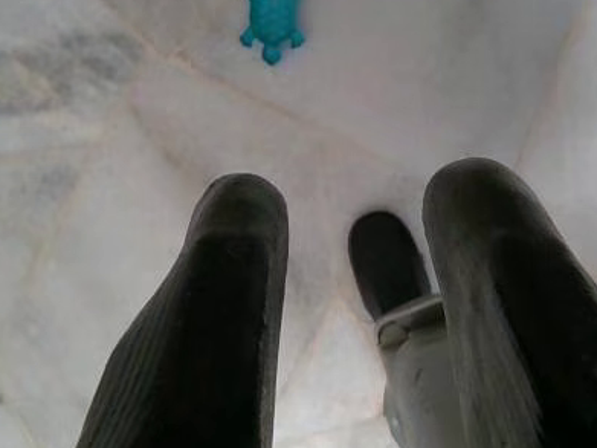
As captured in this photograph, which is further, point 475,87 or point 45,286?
point 45,286

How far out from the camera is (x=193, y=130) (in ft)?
2.166

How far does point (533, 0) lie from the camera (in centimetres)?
61.8

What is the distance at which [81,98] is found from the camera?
0.672m

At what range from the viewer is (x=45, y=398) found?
70.5cm

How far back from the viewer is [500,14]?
0.621 metres

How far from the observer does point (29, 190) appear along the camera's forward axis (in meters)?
0.688

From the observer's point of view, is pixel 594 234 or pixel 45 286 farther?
pixel 45 286

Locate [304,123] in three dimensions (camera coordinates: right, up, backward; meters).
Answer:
(0.006, 0.104, -0.646)

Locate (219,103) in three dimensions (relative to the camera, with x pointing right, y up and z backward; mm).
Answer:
(-83, 126, -654)

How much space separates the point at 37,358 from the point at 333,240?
13.58 inches

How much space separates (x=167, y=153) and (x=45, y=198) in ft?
0.470

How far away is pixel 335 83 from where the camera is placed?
2.096ft

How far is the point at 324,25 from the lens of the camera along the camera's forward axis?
2.084 feet

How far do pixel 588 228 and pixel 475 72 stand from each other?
7.67 inches

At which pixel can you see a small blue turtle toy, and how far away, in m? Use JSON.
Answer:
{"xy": [271, 14], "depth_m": 0.632}

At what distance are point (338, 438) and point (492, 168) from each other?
0.606 meters
